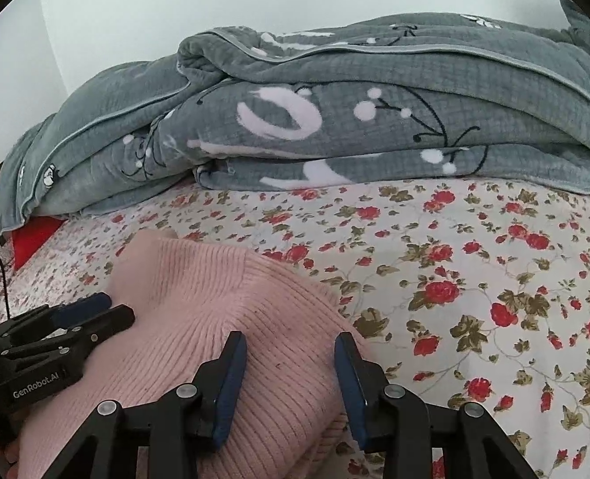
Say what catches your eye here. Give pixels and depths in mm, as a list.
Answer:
- sweater (206, 322): 130 mm

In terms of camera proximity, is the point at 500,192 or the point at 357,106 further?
the point at 357,106

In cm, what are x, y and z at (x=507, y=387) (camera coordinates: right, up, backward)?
(10.4, -6.7, -8.7)

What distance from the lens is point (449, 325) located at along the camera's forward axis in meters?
0.128

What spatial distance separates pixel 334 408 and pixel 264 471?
4.0 cm

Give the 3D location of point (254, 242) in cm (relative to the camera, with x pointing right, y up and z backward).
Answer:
(-3.6, -0.2, -24.7)

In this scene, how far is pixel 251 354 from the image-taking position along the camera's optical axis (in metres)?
0.111

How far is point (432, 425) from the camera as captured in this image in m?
0.059

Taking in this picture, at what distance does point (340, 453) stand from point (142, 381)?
0.099m

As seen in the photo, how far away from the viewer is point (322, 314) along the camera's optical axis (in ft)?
0.440

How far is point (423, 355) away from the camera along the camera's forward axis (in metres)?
0.120

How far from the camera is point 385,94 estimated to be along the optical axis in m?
0.232

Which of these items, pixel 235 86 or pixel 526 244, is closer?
pixel 526 244

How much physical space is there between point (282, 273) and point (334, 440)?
0.302ft

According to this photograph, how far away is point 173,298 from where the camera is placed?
0.167m

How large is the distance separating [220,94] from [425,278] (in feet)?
0.989

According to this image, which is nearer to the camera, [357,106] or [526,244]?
[526,244]

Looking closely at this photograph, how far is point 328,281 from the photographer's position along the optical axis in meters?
0.187
